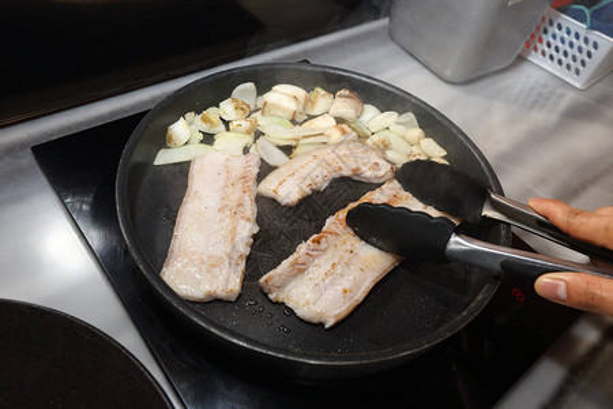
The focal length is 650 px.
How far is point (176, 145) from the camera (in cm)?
55.3
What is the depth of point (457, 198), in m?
0.500
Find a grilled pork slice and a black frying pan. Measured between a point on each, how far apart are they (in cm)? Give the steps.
Grilled pork slice: at (335, 265), depth: about 48.6 cm
Black frying pan: at (282, 228), depth: about 52.3 cm
Gap across the image: about 4.8 cm
Depth gap = 52.3 - 48.6 = 3.7 cm
Total distance = sqrt(gap across the image^2 + depth gap^2) = sqrt(4.8^2 + 3.7^2) = 6.1 cm
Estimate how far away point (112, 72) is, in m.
0.604
